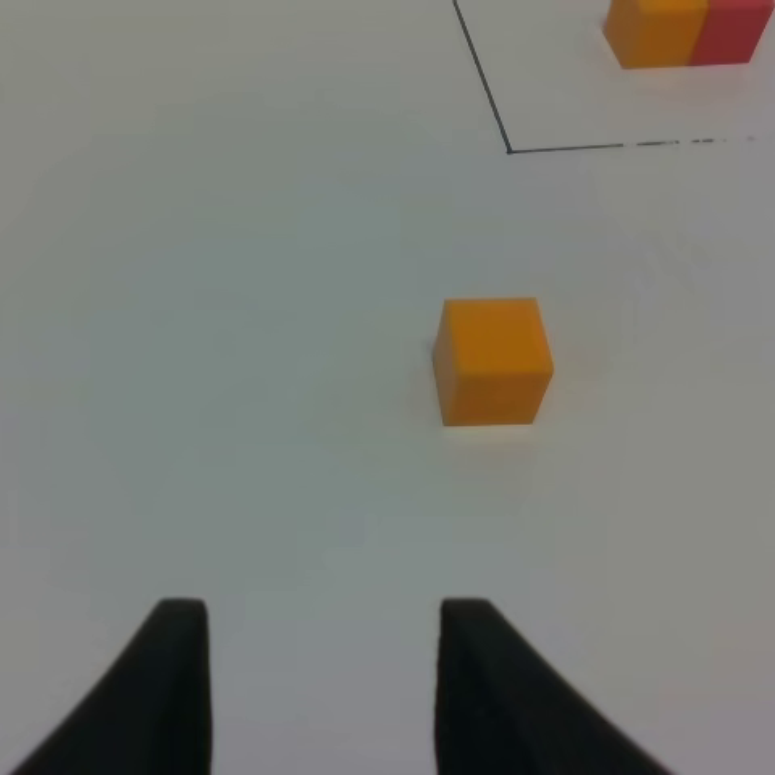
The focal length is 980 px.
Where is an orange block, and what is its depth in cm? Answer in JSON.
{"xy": [493, 359], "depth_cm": 37.5}
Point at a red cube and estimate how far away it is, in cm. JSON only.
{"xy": [728, 25], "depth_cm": 54.5}
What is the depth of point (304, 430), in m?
0.394
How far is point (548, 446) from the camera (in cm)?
39.3
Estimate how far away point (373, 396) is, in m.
0.406
